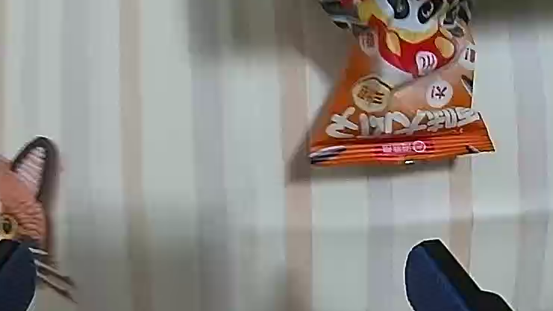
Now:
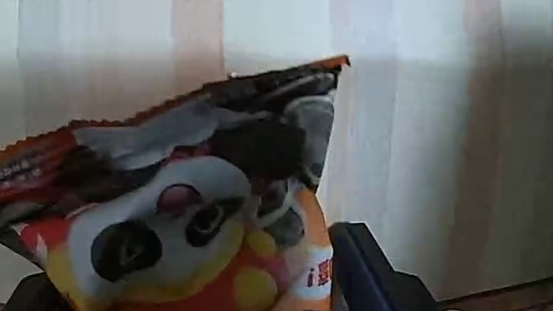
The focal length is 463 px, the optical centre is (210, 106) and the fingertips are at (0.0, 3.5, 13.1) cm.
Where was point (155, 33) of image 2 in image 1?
[441, 214]
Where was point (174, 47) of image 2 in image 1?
[449, 219]
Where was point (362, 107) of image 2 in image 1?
[532, 242]
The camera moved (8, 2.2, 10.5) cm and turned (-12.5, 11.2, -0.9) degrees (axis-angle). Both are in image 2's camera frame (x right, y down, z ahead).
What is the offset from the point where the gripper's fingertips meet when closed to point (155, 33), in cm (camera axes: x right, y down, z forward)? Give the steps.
Same point in image 1: (441, 214)
Lens distortion: too large to triangulate
Depth: about 11.2 cm
Right of the camera = (x - centre x) * depth / focal length = (155 - 210) * 11.2 / 463 = -1.3 cm
Down from the camera = (y - centre y) * depth / focal length = (33 - 106) * 11.2 / 463 = -1.8 cm
From the fingertips = (right, down, depth) - fingertips = (-1.3, -1.8, 11.2) - (0.0, 3.5, 13.1) = (-1.3, -5.3, -1.9) cm
Between the fingers? no
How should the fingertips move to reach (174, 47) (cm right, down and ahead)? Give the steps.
Same point in image 1: (449, 219)
Lens distortion: too large to triangulate
Depth: about 11.2 cm
Right of the camera = (x - centre x) * depth / focal length = (174 - 210) * 11.2 / 463 = -0.9 cm
Down from the camera = (y - centre y) * depth / focal length = (47 - 106) * 11.2 / 463 = -1.4 cm
From the fingertips = (right, down, depth) - fingertips = (-0.9, -1.4, 11.2) - (0.0, 3.5, 13.1) = (-0.9, -4.9, -1.9) cm
Between the fingers? no
